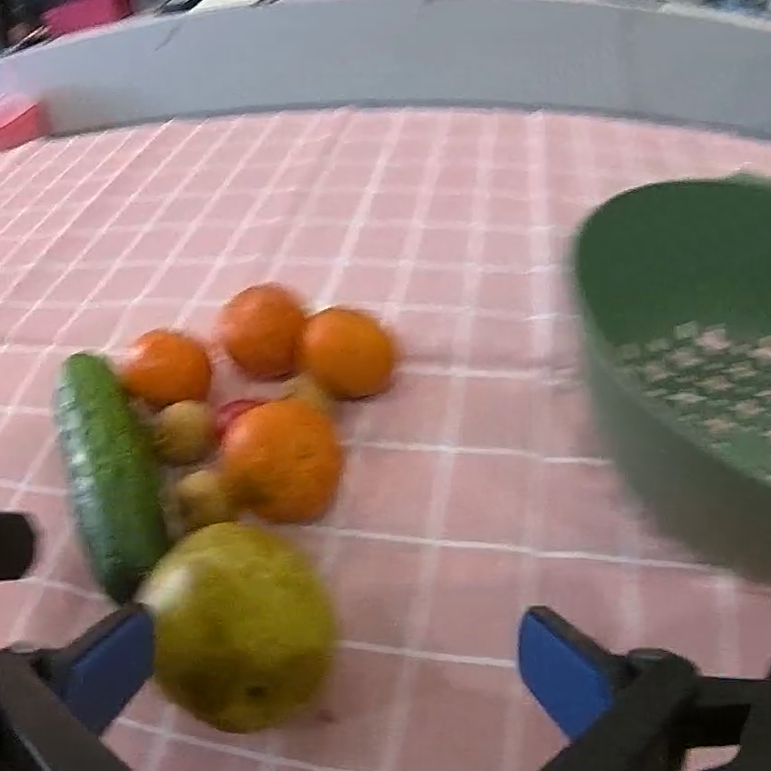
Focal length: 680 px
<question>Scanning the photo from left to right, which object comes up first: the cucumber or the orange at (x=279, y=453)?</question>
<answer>The cucumber</answer>
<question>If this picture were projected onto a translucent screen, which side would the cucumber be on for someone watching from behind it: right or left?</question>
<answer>Right</answer>
